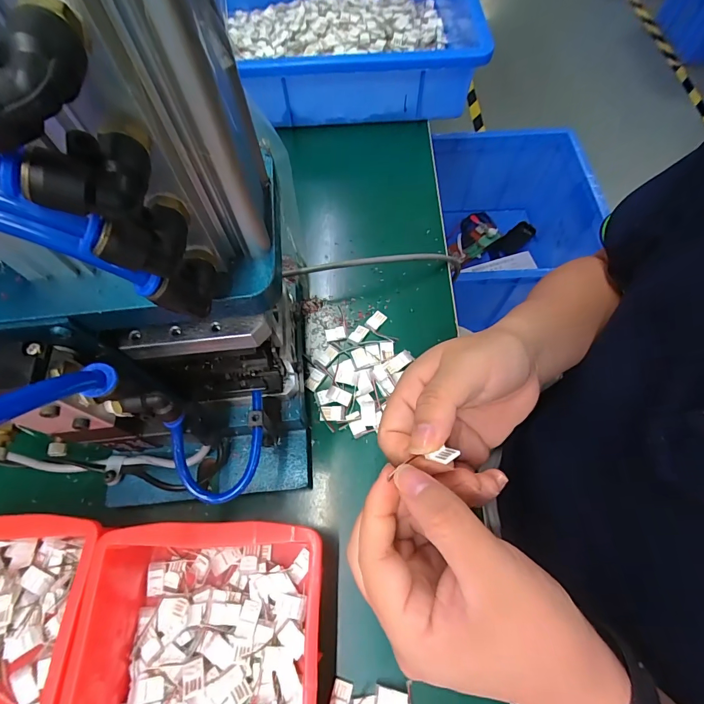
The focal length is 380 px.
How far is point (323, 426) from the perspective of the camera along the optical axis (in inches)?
12.16

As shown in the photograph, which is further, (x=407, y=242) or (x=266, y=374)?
(x=407, y=242)

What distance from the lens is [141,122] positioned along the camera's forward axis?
0.106 m

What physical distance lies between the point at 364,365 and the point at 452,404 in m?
0.131

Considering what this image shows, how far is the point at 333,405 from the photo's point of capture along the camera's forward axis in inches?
12.31

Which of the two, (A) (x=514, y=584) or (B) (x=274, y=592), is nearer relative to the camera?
(A) (x=514, y=584)

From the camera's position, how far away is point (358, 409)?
0.312 metres

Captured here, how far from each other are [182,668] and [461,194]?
1.013 metres

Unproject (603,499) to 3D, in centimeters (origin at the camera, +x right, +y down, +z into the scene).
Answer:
(18.5, 10.8, 28.1)

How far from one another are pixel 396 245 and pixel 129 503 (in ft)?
1.037

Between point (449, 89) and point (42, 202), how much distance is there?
1.437 feet

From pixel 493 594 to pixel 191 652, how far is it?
194 millimetres

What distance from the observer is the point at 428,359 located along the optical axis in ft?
0.783

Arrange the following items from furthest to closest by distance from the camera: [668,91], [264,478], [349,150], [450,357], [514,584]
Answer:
[668,91] → [349,150] → [264,478] → [450,357] → [514,584]

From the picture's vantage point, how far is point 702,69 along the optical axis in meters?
1.213

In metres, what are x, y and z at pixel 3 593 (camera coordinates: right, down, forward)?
(-0.224, 0.155, 0.245)

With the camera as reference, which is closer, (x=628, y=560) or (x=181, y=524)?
(x=181, y=524)

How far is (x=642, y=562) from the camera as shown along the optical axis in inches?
9.71

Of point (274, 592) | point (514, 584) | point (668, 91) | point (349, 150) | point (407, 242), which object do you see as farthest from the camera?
point (668, 91)

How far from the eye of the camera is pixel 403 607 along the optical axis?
6.62 inches

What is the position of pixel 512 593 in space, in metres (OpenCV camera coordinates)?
(0.070, 0.105, 0.165)

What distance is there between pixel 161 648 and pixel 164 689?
2.1cm

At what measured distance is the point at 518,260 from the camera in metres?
0.933
